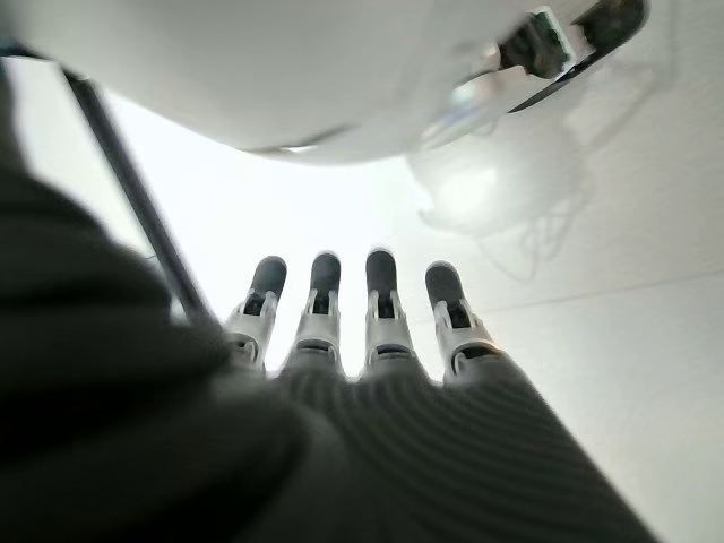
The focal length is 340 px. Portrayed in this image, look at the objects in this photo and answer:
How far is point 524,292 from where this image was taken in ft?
1.78

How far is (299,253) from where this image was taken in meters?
0.68

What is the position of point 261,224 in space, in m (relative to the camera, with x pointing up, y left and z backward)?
(0.101, 0.146, -0.688)

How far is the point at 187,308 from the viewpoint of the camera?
0.76 metres

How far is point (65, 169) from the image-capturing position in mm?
597

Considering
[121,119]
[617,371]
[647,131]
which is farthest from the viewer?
[121,119]

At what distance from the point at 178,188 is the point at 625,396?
90.8 cm

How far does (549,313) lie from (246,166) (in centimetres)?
59.4

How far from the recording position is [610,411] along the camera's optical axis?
553 millimetres

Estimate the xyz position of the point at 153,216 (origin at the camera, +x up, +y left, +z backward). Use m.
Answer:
(0.123, 0.388, -0.727)

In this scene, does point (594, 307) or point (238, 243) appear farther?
point (238, 243)

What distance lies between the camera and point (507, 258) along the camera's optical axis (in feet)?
1.75

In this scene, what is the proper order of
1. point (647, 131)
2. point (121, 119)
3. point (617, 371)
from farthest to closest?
1. point (121, 119)
2. point (617, 371)
3. point (647, 131)

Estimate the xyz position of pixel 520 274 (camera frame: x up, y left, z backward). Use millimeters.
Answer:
(-1, -296, -535)

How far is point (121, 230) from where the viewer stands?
664mm

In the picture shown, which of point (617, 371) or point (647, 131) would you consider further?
point (617, 371)

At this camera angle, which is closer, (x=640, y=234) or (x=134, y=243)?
(x=640, y=234)

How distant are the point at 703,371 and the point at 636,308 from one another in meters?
0.15

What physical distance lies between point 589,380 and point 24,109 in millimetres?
1038

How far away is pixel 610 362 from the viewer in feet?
1.76

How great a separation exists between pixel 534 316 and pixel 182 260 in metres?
0.71

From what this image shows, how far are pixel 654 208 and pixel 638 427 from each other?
362mm

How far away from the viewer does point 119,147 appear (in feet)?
2.28
